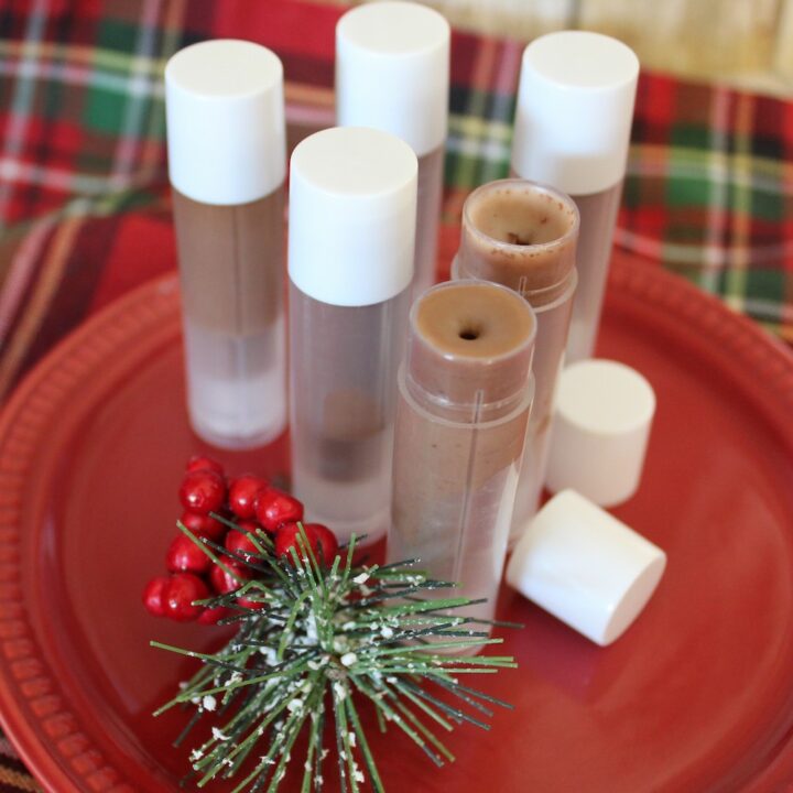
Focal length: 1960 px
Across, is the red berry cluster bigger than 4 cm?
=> No
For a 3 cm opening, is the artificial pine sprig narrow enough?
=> No
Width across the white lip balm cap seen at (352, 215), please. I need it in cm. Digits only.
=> 1.6
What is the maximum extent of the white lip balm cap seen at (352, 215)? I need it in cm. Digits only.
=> 2.3
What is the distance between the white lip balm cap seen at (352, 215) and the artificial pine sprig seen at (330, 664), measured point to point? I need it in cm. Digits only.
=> 5.8
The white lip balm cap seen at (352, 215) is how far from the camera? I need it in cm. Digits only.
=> 25.0
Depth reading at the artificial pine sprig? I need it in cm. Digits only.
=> 25.4
